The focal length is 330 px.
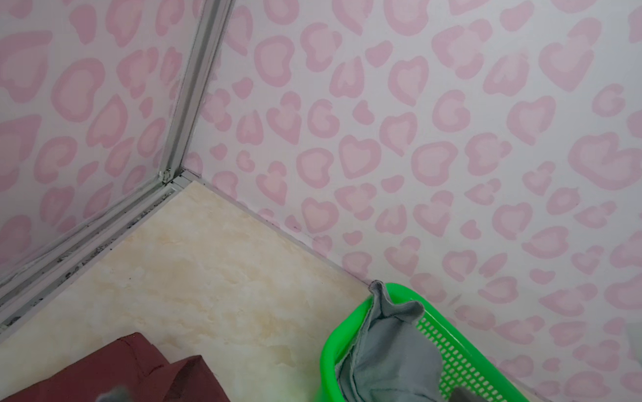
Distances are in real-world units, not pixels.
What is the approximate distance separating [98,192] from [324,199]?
0.37 m

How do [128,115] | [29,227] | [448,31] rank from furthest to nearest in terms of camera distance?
[448,31] > [128,115] > [29,227]

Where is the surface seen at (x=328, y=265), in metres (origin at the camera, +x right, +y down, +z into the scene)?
(0.010, 0.117, 0.626)

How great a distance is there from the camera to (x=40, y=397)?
0.783 ft

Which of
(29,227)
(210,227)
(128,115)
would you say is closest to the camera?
(29,227)

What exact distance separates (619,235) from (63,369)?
76.0cm

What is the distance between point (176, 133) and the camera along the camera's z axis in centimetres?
58.0

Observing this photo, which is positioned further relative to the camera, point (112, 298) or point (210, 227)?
point (210, 227)

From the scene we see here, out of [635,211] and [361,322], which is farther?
[635,211]

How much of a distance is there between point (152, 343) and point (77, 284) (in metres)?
0.11

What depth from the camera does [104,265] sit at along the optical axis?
38.3 cm

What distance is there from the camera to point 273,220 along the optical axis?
655 millimetres

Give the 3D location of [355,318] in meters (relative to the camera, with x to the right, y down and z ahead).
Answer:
(0.040, 0.139, 0.414)

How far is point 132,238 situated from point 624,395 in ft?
3.04

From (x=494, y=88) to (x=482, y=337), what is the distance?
1.462 ft

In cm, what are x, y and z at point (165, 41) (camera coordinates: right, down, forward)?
(-21.8, -20.5, 44.5)

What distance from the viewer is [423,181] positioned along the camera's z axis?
1.900ft

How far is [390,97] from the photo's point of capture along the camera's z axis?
1.756ft

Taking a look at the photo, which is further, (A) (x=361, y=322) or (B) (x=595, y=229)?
(B) (x=595, y=229)

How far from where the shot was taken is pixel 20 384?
0.834ft

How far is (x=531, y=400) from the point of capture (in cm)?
66.2

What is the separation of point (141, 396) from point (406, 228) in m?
0.48

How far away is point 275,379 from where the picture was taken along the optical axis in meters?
0.40
